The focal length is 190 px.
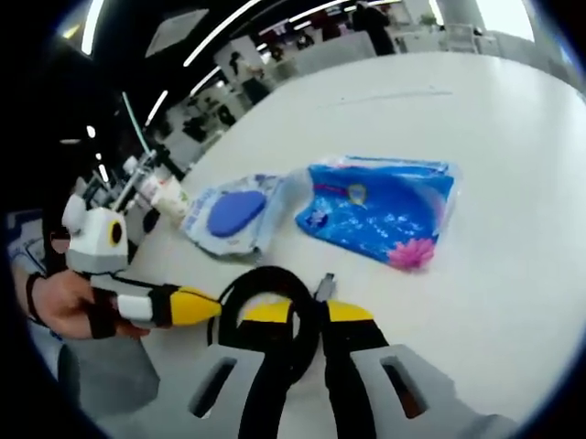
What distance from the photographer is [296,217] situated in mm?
193

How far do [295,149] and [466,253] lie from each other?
0.28m

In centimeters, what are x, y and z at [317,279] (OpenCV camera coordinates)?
(1.3, 5.2, 15.0)

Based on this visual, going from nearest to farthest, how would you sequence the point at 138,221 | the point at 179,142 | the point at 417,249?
the point at 417,249, the point at 138,221, the point at 179,142

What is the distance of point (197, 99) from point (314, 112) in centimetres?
421.9

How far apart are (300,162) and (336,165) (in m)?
0.06

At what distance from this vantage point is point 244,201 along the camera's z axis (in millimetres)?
249

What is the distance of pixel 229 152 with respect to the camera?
476mm

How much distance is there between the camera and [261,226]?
177 millimetres

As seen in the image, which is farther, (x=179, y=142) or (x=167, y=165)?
(x=179, y=142)

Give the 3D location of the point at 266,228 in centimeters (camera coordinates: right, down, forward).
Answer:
(-3.2, 1.2, 18.1)

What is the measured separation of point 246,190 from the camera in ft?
0.91

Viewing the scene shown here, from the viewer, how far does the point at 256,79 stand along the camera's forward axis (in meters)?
2.76

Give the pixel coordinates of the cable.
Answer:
(265, 288)

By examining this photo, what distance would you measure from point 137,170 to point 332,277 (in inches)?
16.35

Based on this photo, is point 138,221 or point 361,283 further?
point 138,221

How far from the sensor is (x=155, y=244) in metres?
0.37

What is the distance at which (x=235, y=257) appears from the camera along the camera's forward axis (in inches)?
8.18
